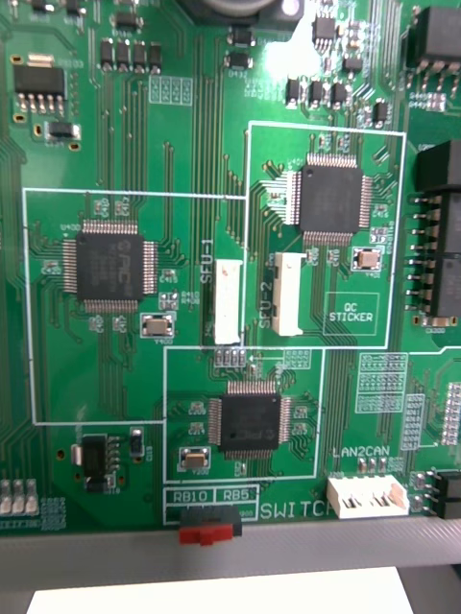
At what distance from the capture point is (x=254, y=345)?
0.202ft

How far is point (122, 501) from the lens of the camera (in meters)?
0.063

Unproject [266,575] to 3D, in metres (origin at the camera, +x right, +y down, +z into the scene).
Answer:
(0.008, 0.049, 0.069)

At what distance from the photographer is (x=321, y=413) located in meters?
0.065

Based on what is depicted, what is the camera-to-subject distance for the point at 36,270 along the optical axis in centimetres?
5.6

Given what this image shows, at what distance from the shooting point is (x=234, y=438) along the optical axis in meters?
0.063

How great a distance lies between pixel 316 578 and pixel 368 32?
0.905 feet

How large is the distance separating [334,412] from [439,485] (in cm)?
2.6

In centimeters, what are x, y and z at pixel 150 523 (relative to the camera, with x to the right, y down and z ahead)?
(-1.3, 3.7, 6.5)

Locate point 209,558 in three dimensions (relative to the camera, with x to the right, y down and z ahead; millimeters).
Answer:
(-3, 45, 67)

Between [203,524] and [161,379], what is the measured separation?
0.025 m

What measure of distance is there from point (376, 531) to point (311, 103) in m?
0.076

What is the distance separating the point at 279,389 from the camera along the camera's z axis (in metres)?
0.063

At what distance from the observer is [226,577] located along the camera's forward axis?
0.068 metres

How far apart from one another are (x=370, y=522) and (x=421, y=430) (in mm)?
20

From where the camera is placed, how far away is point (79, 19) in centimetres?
5.2

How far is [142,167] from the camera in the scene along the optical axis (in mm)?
56
